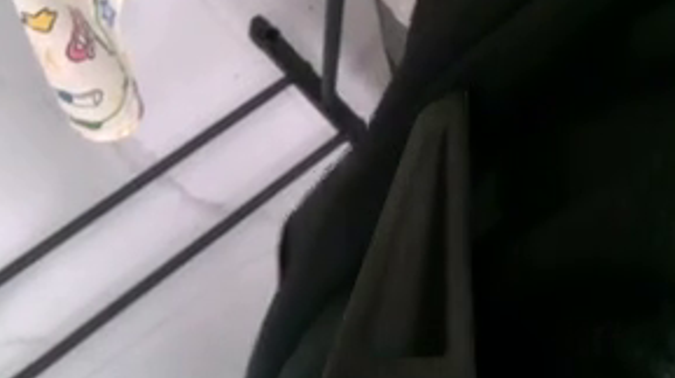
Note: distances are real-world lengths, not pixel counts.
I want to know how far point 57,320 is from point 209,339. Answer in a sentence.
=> Measured in 3D, the distance from point 57,320 to point 209,339 is 0.21 meters.
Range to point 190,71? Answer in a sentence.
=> The photo places point 190,71 at a depth of 1.32 meters.
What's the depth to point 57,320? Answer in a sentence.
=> Measured from the camera, point 57,320 is 1.14 meters away.
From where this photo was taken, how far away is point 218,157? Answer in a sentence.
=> Point 218,157 lies at roughly 1.26 meters from the camera.
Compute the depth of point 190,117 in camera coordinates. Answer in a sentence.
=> The camera sees point 190,117 at a depth of 1.28 meters.
